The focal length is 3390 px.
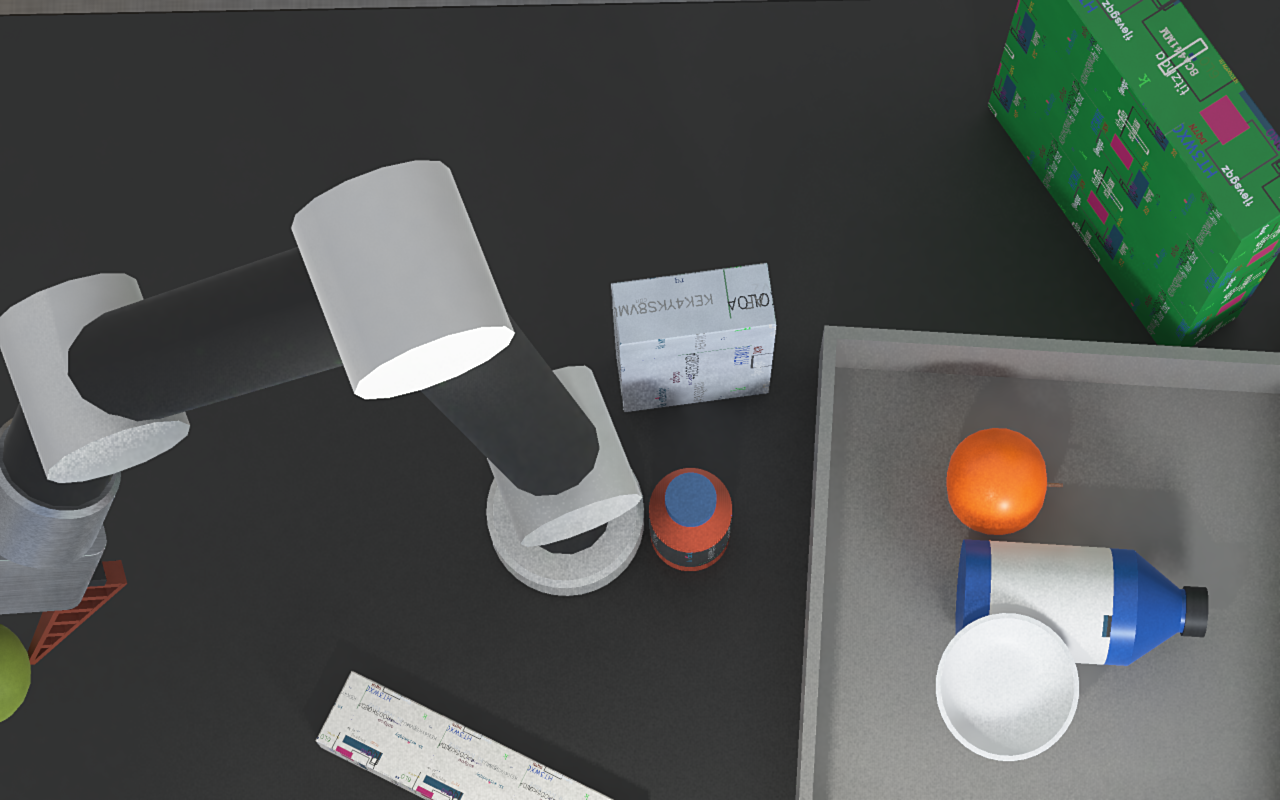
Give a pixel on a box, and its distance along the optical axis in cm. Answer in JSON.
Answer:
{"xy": [694, 336], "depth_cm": 193.0}

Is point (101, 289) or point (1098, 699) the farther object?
point (1098, 699)

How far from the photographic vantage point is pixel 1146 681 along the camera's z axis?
2.050 m

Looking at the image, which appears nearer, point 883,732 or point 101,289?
point 101,289

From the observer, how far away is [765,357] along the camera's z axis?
200.3 centimetres

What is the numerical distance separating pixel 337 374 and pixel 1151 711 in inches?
21.21

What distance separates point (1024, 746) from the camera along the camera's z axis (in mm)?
1984

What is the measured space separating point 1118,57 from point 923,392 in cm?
31.2

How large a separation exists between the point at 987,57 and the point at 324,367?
0.770m

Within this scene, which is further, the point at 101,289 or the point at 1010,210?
the point at 1010,210

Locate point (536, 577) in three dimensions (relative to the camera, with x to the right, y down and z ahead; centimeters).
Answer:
(-6.2, 10.7, 203.7)

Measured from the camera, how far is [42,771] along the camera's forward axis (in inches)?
80.64

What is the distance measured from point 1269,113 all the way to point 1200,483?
0.244 metres

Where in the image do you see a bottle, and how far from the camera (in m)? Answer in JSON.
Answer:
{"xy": [690, 519], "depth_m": 1.971}

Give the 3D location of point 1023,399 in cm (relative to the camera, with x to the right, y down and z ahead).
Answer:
(23.6, 0.0, 209.0)

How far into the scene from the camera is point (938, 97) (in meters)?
2.138

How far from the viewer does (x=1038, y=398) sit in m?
2.090

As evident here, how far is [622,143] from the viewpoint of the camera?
6.999ft

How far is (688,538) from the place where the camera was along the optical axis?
1.992m
